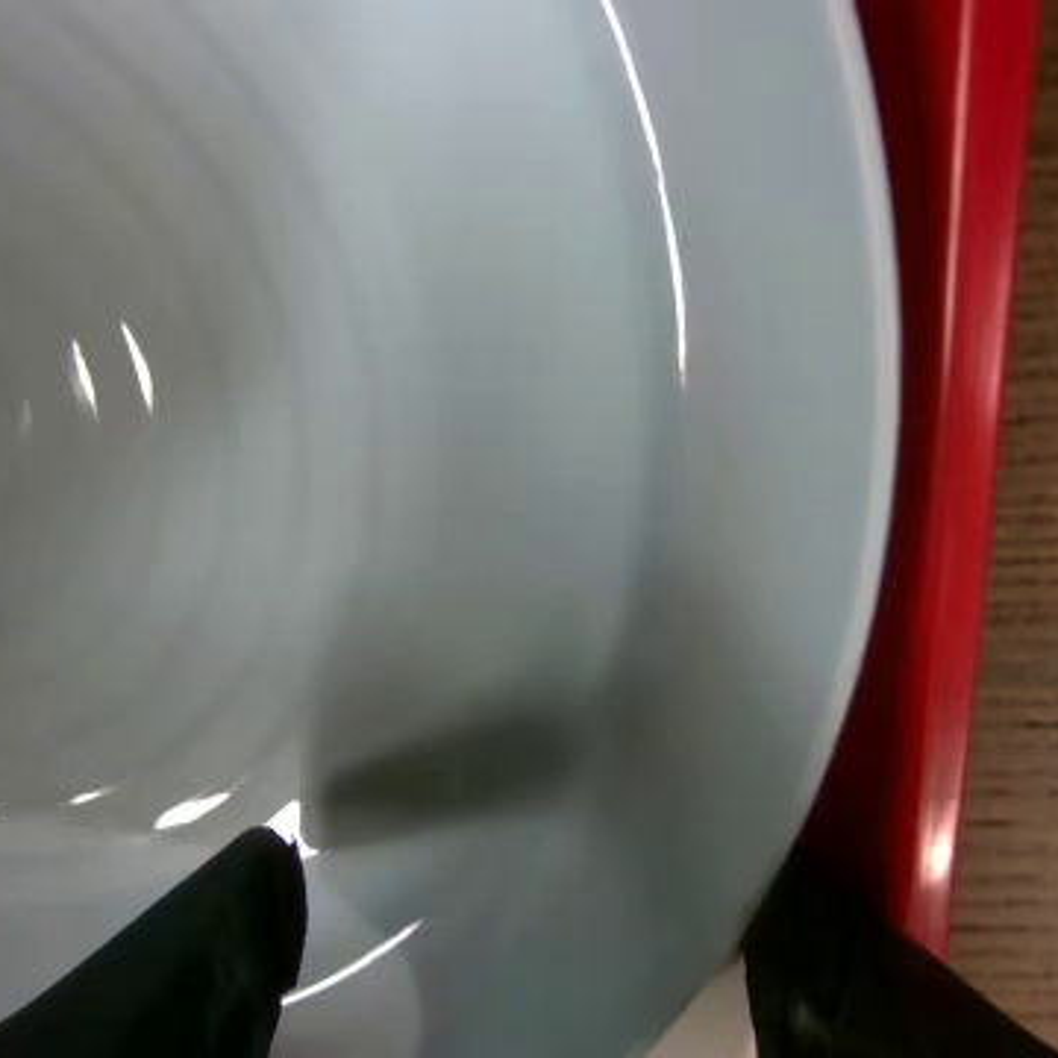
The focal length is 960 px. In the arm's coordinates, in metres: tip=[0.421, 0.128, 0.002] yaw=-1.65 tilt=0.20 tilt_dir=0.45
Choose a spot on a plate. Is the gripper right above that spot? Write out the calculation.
Plate: at (242, 395)
Going straight down, the gripper lands at: (518, 855)
Offset right in the image ≈ -0.028 m
Offset up in the image ≈ 0.046 m
Image right, in the arm's axes = (cos(yaw), sin(yaw)) = (cos(-1.65), sin(-1.65)) = (-0.079, -0.997)
Image up, in the arm's axes = (-sin(yaw), cos(yaw)) = (0.997, -0.079)
Move = offset right · image right + offset up · image up = -0.028 · (-0.079, -0.997) + 0.046 · (0.997, -0.079) = (0.048, 0.024) m
New position = tip + move = (0.421, 0.128) + (0.048, 0.024) = (0.469, 0.152) m
Distance to move = √(0.048² + 0.024²) = 0.054 m
Lined up (within 0.02 m)? 0.054 ≥ 0.02, so no
